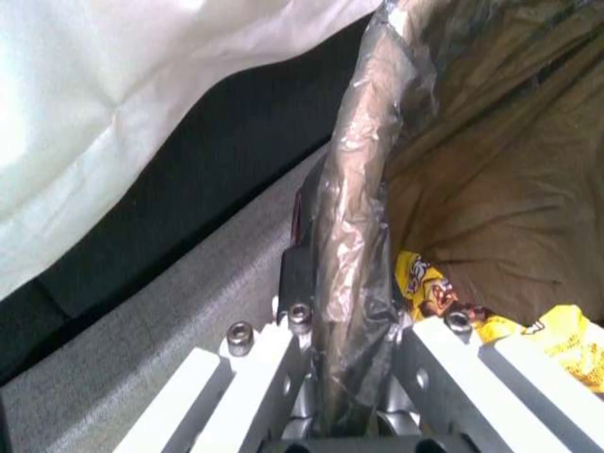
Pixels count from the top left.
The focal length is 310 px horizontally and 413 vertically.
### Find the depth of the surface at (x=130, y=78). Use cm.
12.4cm

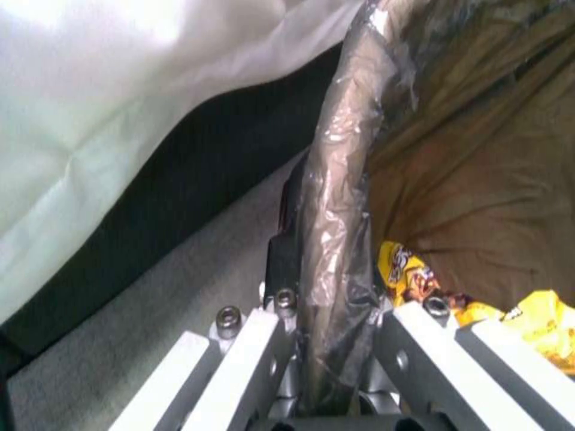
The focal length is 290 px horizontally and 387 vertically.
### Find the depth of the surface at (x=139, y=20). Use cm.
9.1cm

